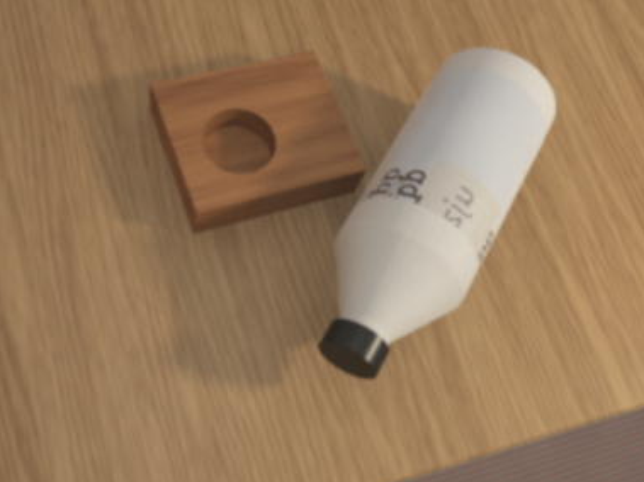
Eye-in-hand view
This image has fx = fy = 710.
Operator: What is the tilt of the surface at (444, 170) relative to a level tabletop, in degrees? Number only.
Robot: 12
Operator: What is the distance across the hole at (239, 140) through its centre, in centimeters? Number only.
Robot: 3.8
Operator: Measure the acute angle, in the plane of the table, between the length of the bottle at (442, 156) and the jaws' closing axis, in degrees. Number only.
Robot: 60
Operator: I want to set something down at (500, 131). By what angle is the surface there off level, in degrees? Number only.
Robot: 13
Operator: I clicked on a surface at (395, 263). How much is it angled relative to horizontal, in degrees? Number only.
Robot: 33
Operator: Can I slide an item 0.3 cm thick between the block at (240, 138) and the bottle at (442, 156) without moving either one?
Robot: Yes.
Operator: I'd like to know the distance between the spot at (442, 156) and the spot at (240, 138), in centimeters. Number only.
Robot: 11.1
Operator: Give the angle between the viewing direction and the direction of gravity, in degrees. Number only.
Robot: 28
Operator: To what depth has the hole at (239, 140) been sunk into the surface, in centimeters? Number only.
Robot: 1.6
